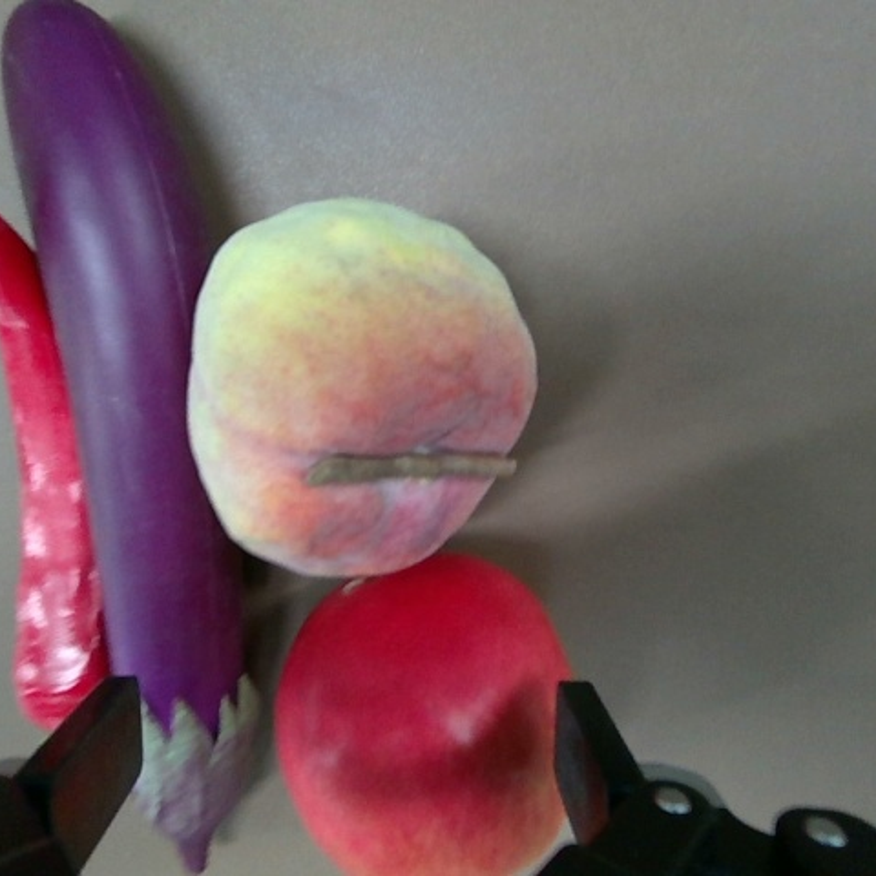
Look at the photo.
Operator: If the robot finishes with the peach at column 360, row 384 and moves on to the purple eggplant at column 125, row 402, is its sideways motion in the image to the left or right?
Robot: left
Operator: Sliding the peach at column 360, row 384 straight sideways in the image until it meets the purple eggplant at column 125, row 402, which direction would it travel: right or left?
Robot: left
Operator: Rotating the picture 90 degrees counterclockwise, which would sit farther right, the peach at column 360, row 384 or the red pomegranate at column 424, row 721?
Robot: the red pomegranate
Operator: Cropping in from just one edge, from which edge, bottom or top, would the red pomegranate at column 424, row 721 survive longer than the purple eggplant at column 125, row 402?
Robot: top
